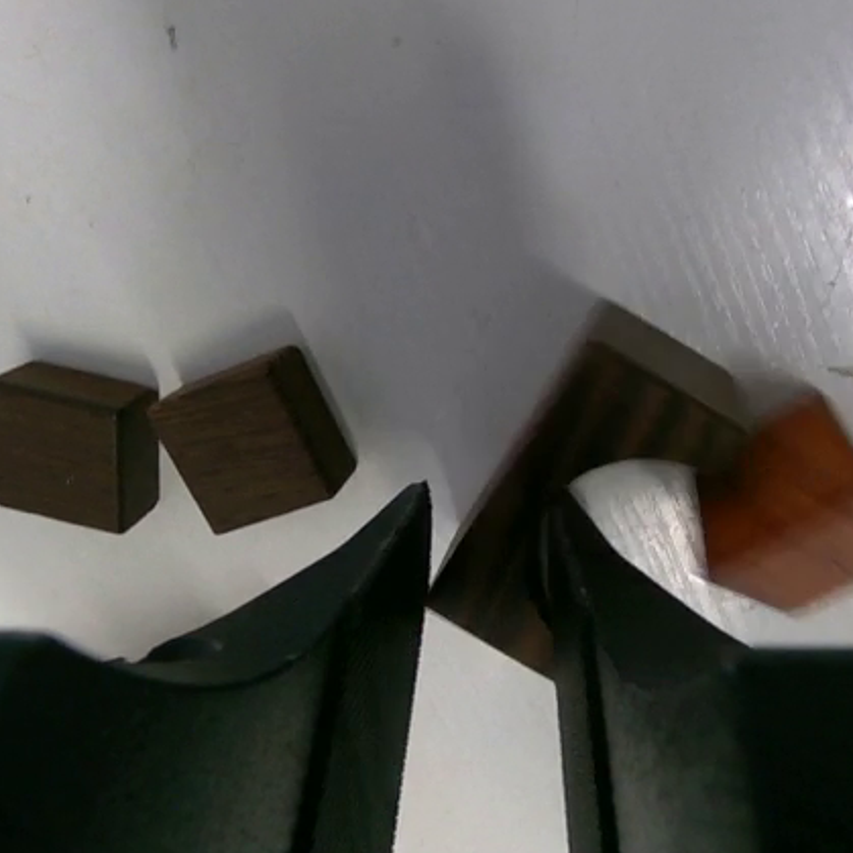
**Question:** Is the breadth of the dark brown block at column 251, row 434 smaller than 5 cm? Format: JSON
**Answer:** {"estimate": true}

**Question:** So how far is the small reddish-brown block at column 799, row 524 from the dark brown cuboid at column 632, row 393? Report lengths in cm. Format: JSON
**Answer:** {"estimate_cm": 3.6}

